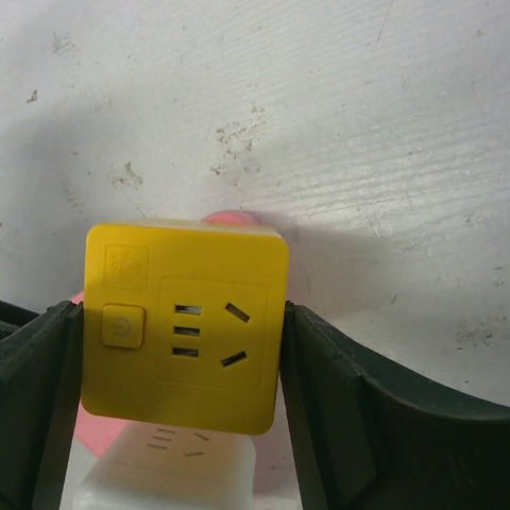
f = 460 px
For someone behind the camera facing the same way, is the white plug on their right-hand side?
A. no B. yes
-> A.
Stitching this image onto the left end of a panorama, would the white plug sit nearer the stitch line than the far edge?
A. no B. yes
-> A.
